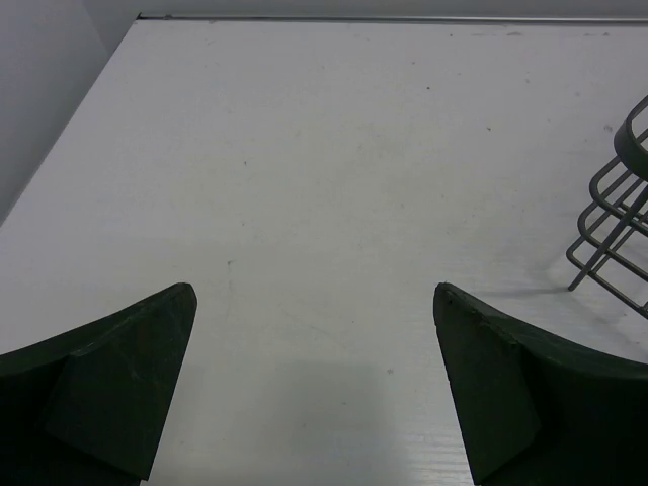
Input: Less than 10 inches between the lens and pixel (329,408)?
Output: yes
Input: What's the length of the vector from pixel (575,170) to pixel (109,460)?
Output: approx. 13.1 inches
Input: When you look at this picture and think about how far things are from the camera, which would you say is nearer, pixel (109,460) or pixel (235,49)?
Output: pixel (109,460)
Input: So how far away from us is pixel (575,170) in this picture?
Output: approx. 11.6 inches
